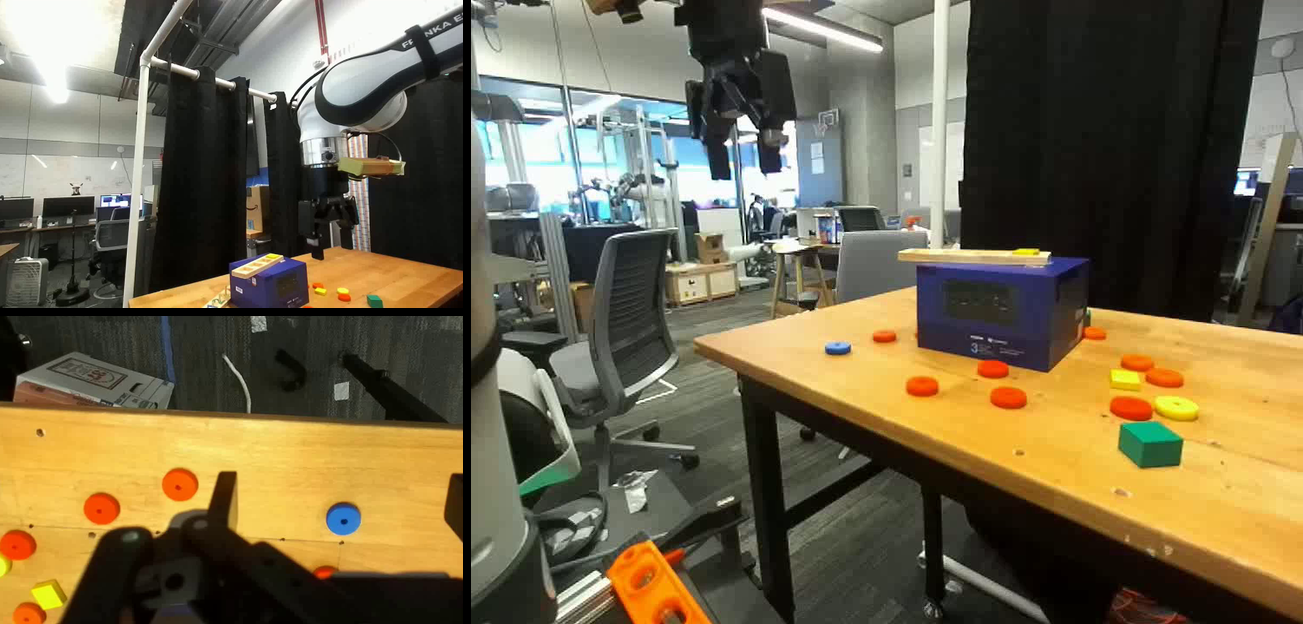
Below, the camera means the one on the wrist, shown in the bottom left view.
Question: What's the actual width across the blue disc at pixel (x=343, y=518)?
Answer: roughly 3.8 cm

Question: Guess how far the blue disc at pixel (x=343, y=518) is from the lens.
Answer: I'd say 43.0 cm.

